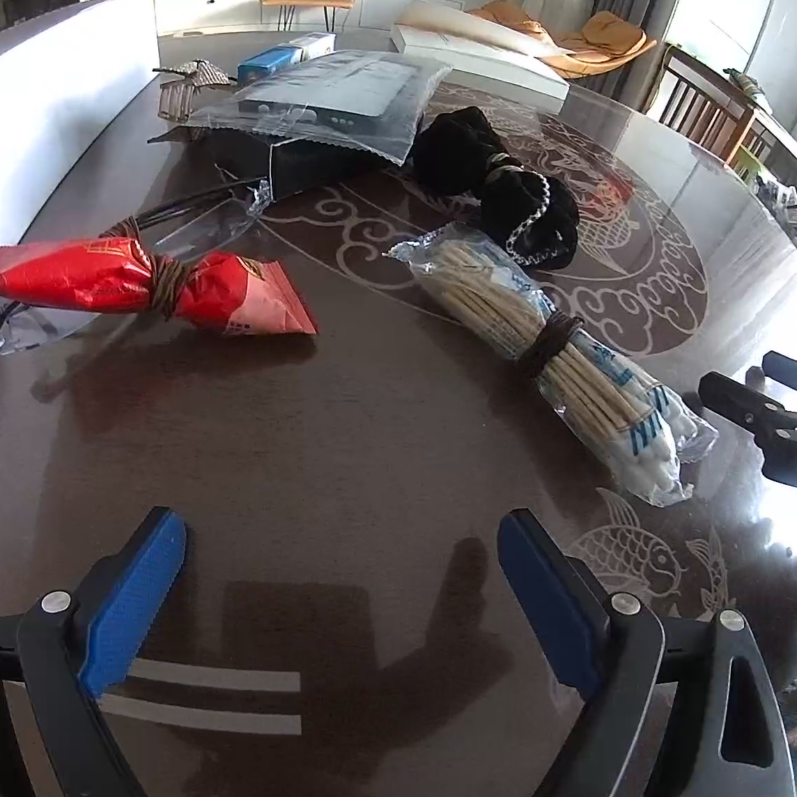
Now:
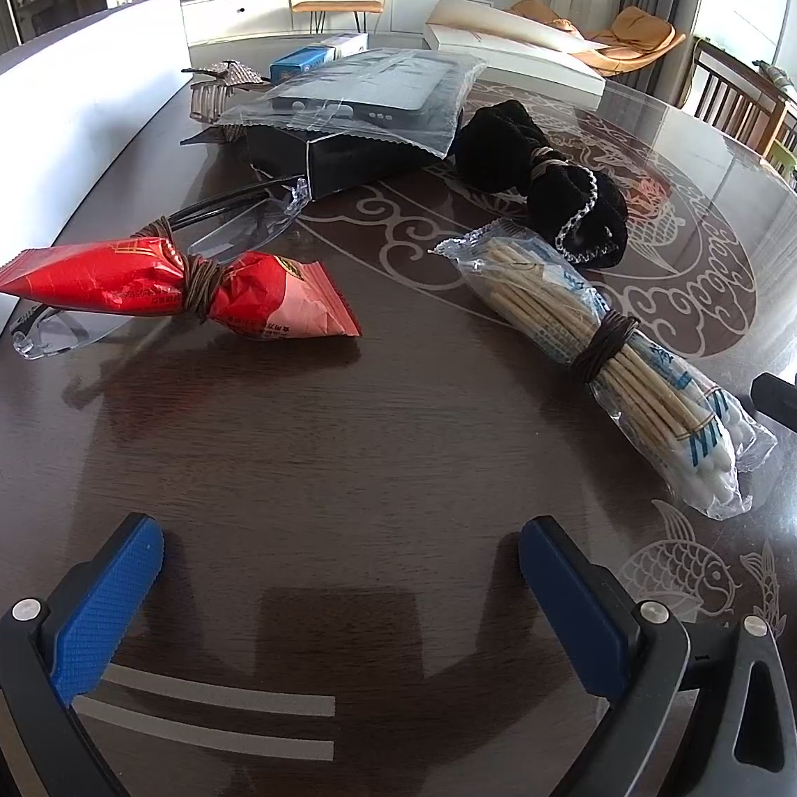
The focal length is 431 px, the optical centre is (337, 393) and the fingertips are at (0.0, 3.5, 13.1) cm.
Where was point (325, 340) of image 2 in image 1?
[283, 337]
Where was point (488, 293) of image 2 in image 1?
[439, 293]
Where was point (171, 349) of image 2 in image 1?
[135, 344]
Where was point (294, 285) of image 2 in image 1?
[255, 285]
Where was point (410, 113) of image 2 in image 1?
[371, 119]
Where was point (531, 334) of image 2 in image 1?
[479, 332]
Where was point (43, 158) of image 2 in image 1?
[14, 153]
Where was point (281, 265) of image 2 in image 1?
[243, 265]
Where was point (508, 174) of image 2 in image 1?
[464, 178]
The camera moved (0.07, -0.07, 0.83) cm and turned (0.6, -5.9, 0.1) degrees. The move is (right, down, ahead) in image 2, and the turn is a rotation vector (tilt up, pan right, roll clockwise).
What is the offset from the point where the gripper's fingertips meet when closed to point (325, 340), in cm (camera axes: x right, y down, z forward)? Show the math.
In image 1: (283, 337)
Lens distortion: small
Corrected for the turn = (283, 337) rotated by (-0.6, 5.9, -0.1) degrees = (328, 342)
Disparity in x = 328 − 325 = 3 px, too small to triangulate
Depth ≈ 15.2 cm
Right of the camera = (x − centre x) × depth / focal length = (325 − 337) × 15.2 / 431 = -0.4 cm
Down from the camera = (y − centre y) × depth / focal length = (340 − 393) × 15.2 / 431 = -1.9 cm
Offset = (right, down, depth) − fingertips = (-0.4, -1.9, 15.2) − (0.0, 3.5, 13.1) = (-0.4, -5.4, 2.1) cm
Between the fingers? no
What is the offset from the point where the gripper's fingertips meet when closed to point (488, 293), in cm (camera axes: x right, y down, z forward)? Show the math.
In image 1: (439, 293)
Lens distortion: small
Corrected for the turn = (439, 293) rotated by (-0.6, 5.9, -0.1) degrees = (487, 295)
Disparity in y = 295 − 293 = 2 px, too small to triangulate
Depth ≈ 14.5 cm
Right of the camera ≈ 5.4 cm
Down from the camera ≈ -3.6 cm
Offset = (right, down, depth) − fingertips = (5.4, -3.6, 14.5) − (0.0, 3.5, 13.1) = (5.4, -7.1, 1.4) cm
Between the fingers? no
